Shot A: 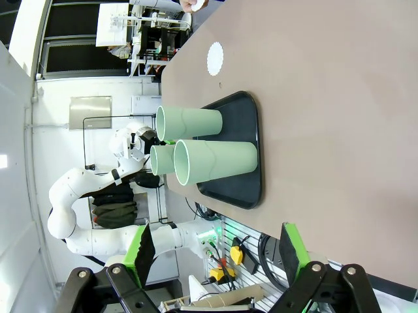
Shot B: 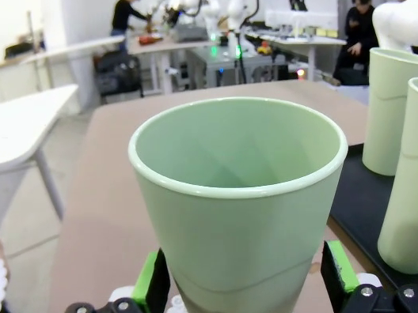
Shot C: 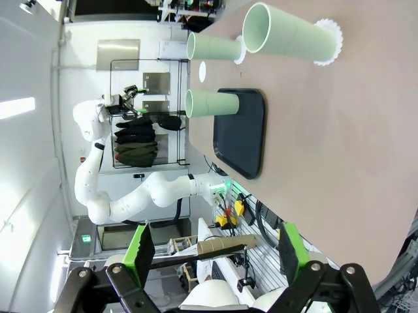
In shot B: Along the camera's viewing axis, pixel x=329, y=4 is 176.1 cm out.
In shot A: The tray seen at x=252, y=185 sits 50.9 cm from the camera.
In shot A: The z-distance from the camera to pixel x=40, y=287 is 271.9 cm.
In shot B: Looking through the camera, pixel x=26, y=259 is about 127.9 cm away.
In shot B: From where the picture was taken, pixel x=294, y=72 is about 250.0 cm away.
